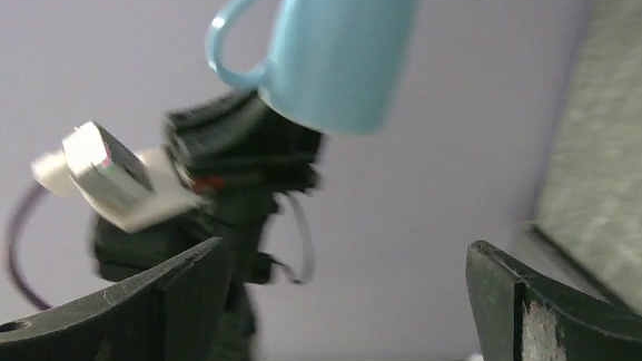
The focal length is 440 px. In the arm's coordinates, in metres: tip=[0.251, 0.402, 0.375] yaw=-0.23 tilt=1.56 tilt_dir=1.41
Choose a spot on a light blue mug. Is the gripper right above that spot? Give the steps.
Light blue mug: pixel (329, 69)
Going straight down, the gripper lands: right of the image
Error right in the image: about -0.027 m
Error up in the image: about 0.121 m
Image right, in the arm's axes = (cos(yaw), sin(yaw)) = (cos(-0.23), sin(-0.23)) = (0.974, -0.228)
Image up, in the arm's axes = (-sin(yaw), cos(yaw)) = (0.228, 0.974)
Move = error right * image right + error up * image up = -0.027 * (0.974, -0.228) + 0.121 * (0.228, 0.974) = (0.001, 0.124) m
New position = tip + move = (0.251, 0.402) + (0.001, 0.124) = (0.252, 0.526) m
Distance to move = sqrt(0.001^2 + 0.124^2) = 0.124 m
Lined up (within 0.02 m)? 0.124 >= 0.02, so no
